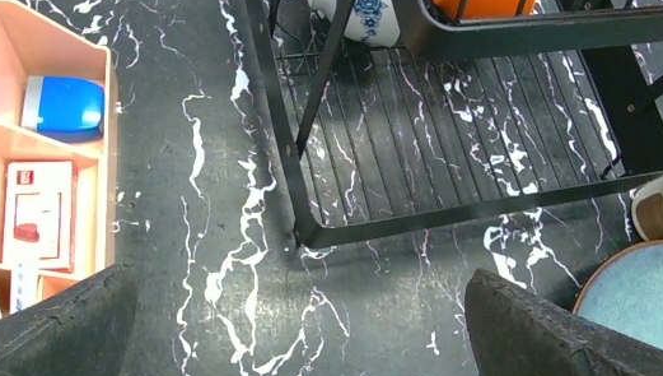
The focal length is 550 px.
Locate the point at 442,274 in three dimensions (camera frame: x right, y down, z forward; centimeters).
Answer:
(8.2, 6.5, 41.2)

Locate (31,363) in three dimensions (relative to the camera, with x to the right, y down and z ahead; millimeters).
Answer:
(-51, 30, 89)

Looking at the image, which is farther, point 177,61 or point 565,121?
point 565,121

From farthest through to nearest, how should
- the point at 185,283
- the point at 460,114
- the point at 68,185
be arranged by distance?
the point at 460,114 > the point at 185,283 > the point at 68,185

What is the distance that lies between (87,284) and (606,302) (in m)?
0.38

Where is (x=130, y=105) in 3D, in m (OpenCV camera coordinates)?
(-0.151, -0.062, 0.409)

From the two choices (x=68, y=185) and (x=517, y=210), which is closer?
(x=68, y=185)

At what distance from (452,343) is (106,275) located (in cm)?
31.4

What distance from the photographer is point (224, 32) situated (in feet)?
1.48

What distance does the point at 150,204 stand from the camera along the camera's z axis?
38.4 centimetres

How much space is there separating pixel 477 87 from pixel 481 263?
0.16 m

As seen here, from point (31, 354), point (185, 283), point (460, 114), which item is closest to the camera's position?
point (31, 354)

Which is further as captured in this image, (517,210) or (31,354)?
(517,210)

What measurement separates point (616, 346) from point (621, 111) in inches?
16.40

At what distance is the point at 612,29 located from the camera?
0.21 meters

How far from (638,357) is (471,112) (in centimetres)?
40.3

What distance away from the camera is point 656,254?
416 millimetres

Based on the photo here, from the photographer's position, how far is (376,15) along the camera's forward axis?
15.34 inches

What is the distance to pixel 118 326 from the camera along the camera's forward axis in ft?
0.43

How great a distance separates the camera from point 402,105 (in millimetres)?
461

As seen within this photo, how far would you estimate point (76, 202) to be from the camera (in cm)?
34.6

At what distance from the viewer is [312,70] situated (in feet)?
1.49
